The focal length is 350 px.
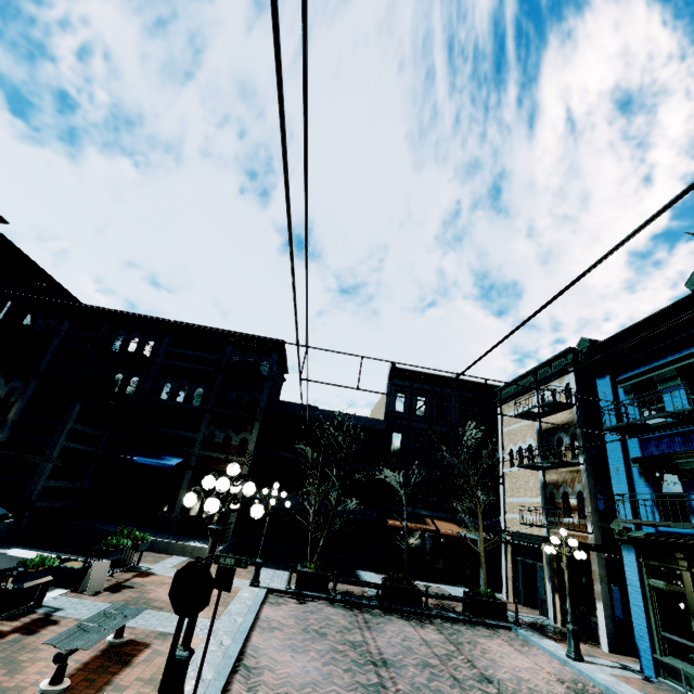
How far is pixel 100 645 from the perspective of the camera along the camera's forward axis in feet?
23.2

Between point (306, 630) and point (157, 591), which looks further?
point (157, 591)

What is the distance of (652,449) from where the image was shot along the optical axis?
476 inches

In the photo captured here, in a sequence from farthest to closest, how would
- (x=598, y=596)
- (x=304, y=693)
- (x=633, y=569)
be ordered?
(x=598, y=596)
(x=633, y=569)
(x=304, y=693)

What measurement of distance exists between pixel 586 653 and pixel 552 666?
100 inches

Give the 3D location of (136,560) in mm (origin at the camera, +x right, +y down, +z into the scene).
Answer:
(-8623, 8712, 14188)

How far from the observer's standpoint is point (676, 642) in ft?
33.9

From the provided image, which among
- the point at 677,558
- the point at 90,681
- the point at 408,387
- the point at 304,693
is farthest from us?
the point at 408,387

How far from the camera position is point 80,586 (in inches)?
390

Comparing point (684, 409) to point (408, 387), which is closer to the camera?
point (684, 409)

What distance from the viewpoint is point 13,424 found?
13664 mm

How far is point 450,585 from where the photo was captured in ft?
66.4

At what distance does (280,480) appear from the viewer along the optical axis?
72.8 feet

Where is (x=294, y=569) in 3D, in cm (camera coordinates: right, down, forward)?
(-264, 1117, 1739)

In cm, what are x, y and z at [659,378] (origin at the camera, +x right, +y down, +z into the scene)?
(1095, 112, 1215)

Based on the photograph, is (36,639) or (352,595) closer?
(36,639)

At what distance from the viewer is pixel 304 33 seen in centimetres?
180

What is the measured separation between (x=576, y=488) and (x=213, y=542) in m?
15.9

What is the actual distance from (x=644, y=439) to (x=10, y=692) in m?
17.5

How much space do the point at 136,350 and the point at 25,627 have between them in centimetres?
1564

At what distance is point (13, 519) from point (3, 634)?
28.7ft

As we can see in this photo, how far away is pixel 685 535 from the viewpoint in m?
10.5

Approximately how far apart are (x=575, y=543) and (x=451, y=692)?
268 inches
